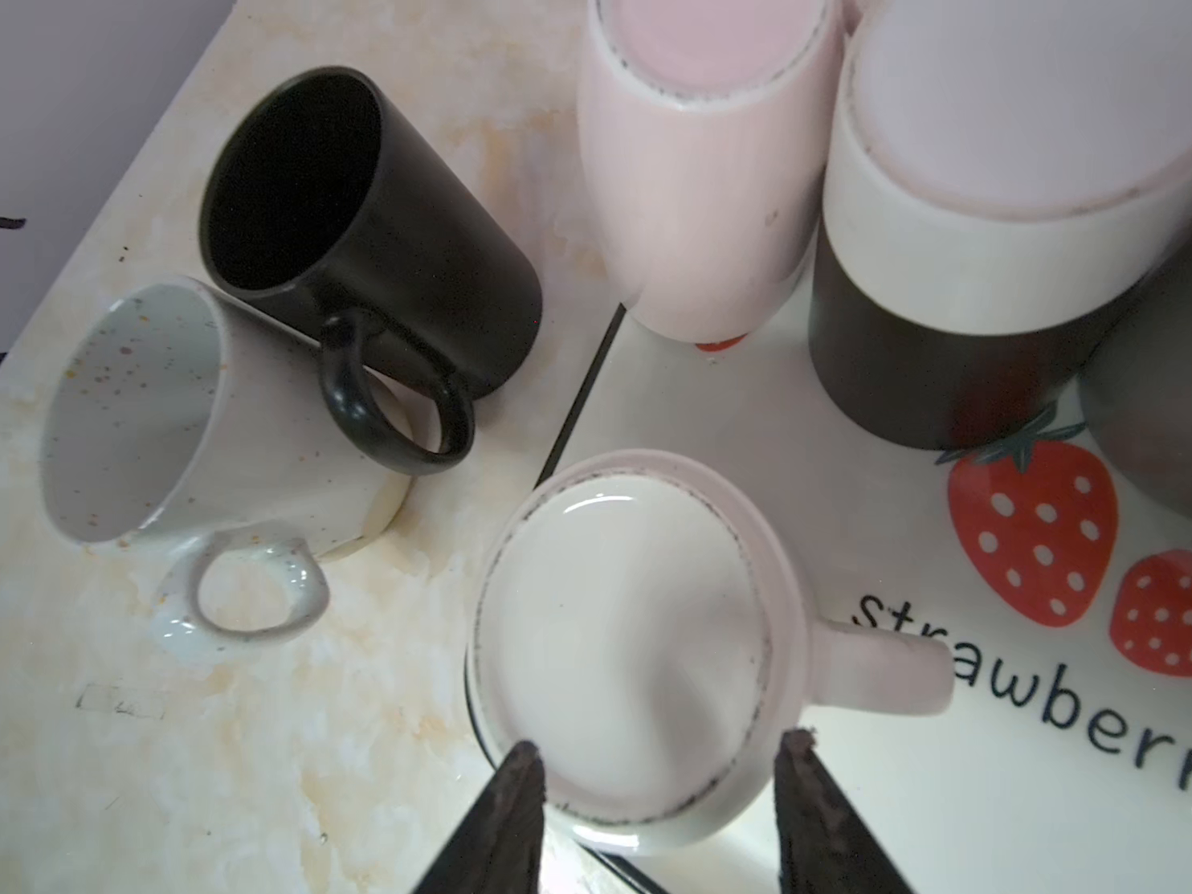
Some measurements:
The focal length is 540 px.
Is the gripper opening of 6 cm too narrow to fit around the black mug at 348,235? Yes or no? Yes.
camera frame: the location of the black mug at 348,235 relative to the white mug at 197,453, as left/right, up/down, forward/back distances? Right by 4.6 cm, then up by 6.0 cm, then back by 0.2 cm.
